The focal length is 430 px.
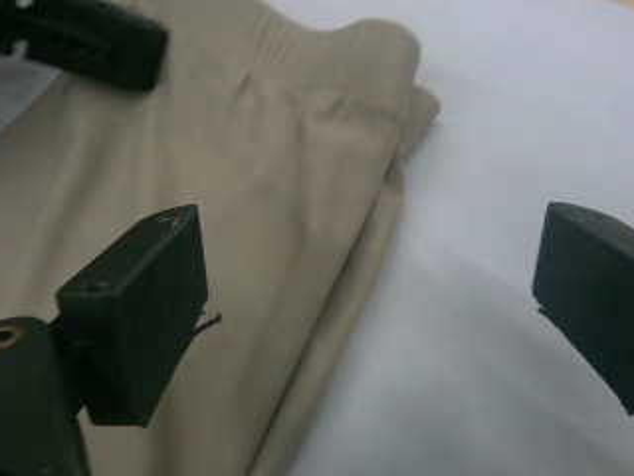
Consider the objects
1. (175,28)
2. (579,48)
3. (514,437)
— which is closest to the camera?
(514,437)

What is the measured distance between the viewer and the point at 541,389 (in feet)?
0.36

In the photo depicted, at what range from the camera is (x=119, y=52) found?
0.15m

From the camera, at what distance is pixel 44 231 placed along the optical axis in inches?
6.16

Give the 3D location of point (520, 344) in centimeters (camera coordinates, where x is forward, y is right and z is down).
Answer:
(11.7, 5.7, 3.0)

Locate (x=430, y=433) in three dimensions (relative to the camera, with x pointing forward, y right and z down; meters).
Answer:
(0.111, 0.030, 0.051)

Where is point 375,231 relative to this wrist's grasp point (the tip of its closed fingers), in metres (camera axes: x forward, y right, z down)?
(0.024, 0.004, -0.009)

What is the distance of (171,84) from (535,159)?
0.465 feet

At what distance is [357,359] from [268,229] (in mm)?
47

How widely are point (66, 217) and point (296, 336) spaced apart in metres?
0.10

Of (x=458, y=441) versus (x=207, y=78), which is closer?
(x=458, y=441)

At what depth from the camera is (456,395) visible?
0.11 m

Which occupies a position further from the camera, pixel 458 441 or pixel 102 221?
pixel 102 221

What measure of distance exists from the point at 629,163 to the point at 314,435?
129 millimetres

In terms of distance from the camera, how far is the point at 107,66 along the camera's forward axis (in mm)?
150

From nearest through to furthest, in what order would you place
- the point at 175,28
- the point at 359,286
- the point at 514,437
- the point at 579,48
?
the point at 514,437 < the point at 359,286 < the point at 579,48 < the point at 175,28

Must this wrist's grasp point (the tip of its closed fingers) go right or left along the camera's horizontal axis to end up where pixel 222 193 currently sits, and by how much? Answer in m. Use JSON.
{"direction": "left", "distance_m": 0.047}

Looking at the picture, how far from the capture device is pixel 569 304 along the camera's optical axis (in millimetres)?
82

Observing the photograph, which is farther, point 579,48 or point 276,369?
point 579,48

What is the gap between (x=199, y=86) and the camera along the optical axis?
0.572 feet

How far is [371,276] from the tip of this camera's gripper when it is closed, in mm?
19

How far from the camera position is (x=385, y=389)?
11.8 cm

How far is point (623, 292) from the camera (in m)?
0.07

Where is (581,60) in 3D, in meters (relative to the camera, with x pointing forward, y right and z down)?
(0.154, 0.098, -0.066)

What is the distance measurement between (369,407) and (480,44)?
5.52 inches

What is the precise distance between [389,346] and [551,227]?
5.6cm

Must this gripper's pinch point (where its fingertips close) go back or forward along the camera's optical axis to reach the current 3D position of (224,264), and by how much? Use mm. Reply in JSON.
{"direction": "forward", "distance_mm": 21}
